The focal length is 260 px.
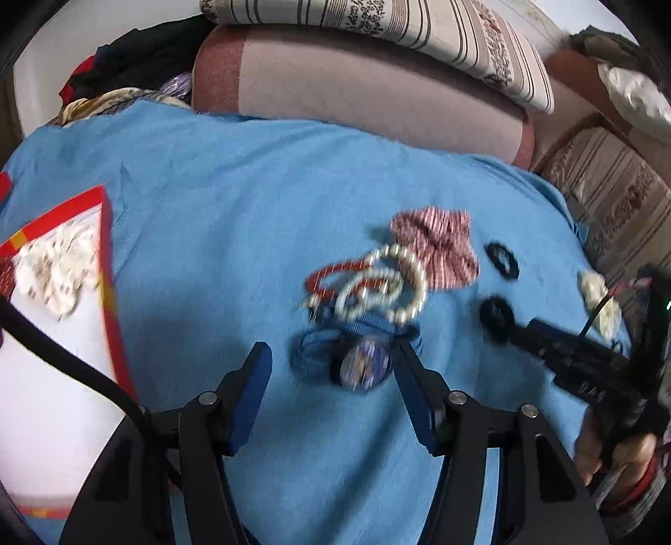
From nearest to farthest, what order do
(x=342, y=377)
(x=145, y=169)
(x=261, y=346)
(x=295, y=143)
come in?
(x=261, y=346) < (x=342, y=377) < (x=145, y=169) < (x=295, y=143)

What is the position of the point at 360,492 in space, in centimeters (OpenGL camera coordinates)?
(1.6, -13.0, -11.9)

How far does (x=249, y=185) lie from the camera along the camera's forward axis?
0.240 meters

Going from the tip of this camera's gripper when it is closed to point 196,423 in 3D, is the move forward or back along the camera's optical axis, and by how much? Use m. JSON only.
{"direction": "back", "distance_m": 0.070}

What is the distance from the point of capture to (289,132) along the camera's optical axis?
1.069 ft

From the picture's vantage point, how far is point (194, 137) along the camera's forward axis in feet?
0.917

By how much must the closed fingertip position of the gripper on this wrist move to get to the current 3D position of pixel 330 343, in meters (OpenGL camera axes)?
(-0.002, -0.005, -0.030)

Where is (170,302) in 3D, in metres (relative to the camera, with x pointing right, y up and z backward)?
(-0.118, -0.015, -0.159)

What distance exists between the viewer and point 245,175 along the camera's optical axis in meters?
0.249

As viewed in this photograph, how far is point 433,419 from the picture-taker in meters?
0.068

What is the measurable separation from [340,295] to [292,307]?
3.5 cm

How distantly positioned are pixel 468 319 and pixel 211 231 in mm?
238

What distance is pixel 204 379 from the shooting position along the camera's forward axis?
0.140 meters

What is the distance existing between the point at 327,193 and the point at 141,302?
0.203m

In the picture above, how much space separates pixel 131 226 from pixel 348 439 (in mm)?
254

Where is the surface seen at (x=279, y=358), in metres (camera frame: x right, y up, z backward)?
(-0.035, -0.050, -0.160)

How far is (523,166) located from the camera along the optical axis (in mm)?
494

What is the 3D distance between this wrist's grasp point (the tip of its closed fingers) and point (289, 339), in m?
0.048

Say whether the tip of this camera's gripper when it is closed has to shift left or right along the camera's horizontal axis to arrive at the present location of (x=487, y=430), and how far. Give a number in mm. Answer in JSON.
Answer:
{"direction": "right", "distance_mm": 45}

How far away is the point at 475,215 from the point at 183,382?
373mm

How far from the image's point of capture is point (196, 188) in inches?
8.82

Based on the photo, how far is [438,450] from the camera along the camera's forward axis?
0.063 meters

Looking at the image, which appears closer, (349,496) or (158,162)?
(349,496)

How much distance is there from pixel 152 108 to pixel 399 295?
462 millimetres

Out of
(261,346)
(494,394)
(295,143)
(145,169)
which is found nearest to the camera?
(261,346)

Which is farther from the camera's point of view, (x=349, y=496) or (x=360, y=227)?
(x=360, y=227)

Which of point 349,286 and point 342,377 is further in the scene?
point 349,286
